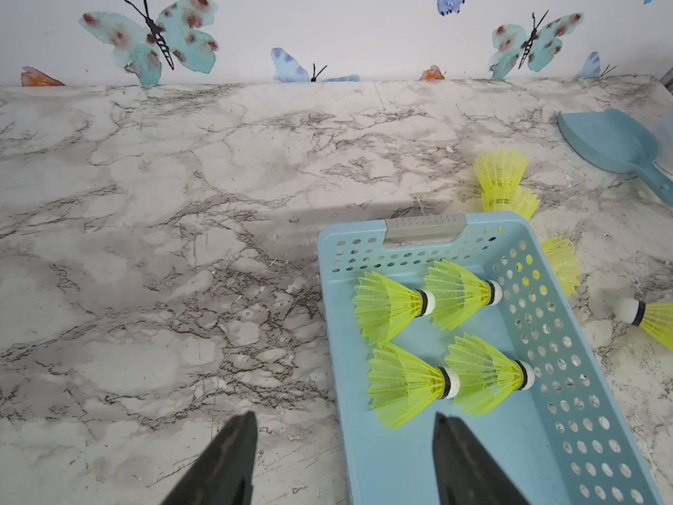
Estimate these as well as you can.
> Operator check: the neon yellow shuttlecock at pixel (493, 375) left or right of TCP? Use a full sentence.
From the hand's current position, the neon yellow shuttlecock at pixel (493, 375) is to the right.
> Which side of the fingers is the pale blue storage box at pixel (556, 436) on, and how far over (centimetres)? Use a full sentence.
The side offset from the fingertips to the pale blue storage box at pixel (556, 436) works out to 19.4 centimetres to the right.
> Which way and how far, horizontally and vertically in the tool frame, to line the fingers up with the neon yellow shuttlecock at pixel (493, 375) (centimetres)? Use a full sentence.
In the end effector's frame, pointing the fingers straight at the neon yellow shuttlecock at pixel (493, 375) calls for a shift of 13.4 centimetres to the right and 14.9 centimetres down.
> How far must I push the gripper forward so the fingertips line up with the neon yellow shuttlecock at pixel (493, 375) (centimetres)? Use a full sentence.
The fingertips would come level with the neon yellow shuttlecock at pixel (493, 375) after a forward move of 15.4 centimetres.
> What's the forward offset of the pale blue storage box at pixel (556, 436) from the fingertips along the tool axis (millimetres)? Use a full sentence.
Along where the gripper points, the separation between its tips and the pale blue storage box at pixel (556, 436) is 135 millimetres.
